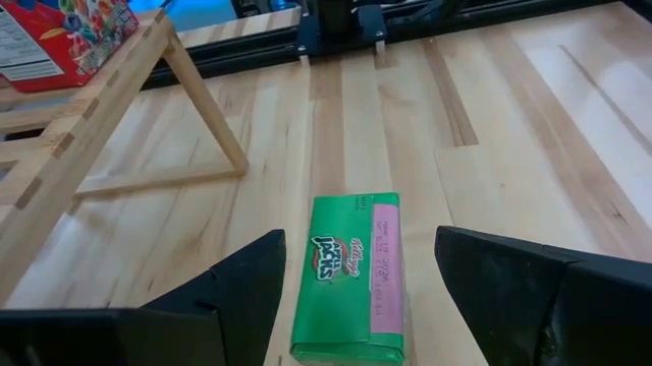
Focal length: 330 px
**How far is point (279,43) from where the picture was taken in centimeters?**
Roughly 50.0 cm from the viewpoint.

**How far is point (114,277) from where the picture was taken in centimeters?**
Roughly 30.4 cm from the viewpoint.

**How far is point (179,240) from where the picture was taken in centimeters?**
Roughly 31.6 cm from the viewpoint.

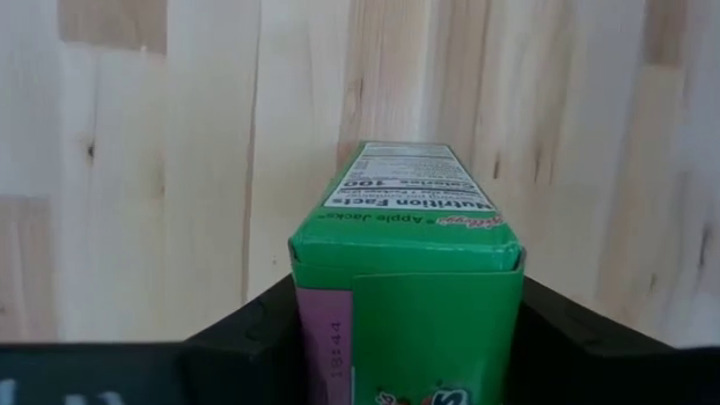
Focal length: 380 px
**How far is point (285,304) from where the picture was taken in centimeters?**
Roughly 7.4 cm from the viewpoint.

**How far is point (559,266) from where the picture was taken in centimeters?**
Roughly 24.5 cm from the viewpoint.

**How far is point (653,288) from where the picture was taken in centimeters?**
Roughly 25.9 cm from the viewpoint.

